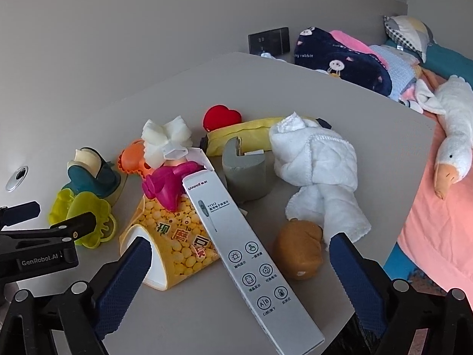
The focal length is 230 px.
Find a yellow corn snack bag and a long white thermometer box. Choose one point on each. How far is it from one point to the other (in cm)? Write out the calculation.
Yellow corn snack bag: pixel (178, 244), depth: about 15.2 cm
Long white thermometer box: pixel (249, 257), depth: about 13.7 cm
Gap across the image: about 4.9 cm
Depth gap = 15.2 - 13.7 = 1.5 cm
Distance = sqrt(gap across the image^2 + depth gap^2) = sqrt(4.9^2 + 1.5^2) = 5.1 cm
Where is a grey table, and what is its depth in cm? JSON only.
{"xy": [201, 336], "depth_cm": 13.5}
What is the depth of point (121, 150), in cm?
29.5
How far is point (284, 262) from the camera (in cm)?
15.0
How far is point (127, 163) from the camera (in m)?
0.24
